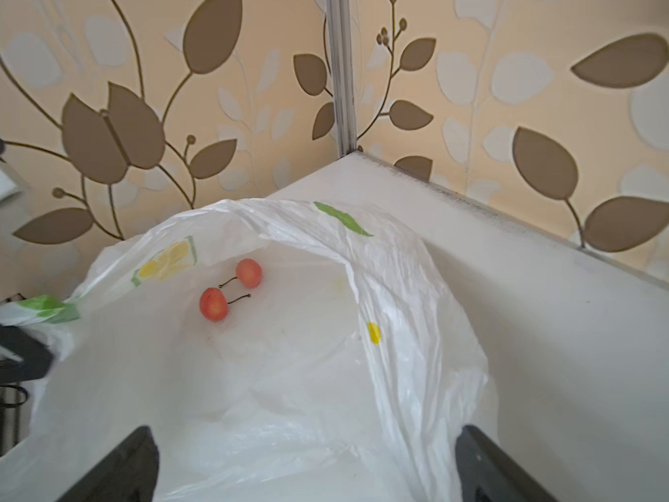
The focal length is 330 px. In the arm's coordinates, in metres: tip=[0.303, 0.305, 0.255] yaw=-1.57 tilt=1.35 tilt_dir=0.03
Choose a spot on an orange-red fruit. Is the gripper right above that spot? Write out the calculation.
Orange-red fruit: pixel (214, 308)
Where the gripper would land: below the picture
Gap right in the picture: about -0.146 m
Gap up in the picture: about 0.265 m
Picture right, in the arm's axes = (cos(yaw), sin(yaw)) = (cos(-1.57), sin(-1.57)) = (0.001, -1.000)
Picture up, in the arm's axes = (-sin(yaw), cos(yaw)) = (1.000, 0.001)
Move = gap right * picture right + gap up * picture up = -0.146 * (0.001, -1.000) + 0.265 * (1.000, 0.001) = (0.265, 0.146) m
New position = tip + move = (0.303, 0.305) + (0.265, 0.146) = (0.568, 0.451) m
Distance to move = sqrt(0.265^2 + 0.146^2) = 0.303 m
Lined up (within 0.02 m)? 0.303 >= 0.02, so no
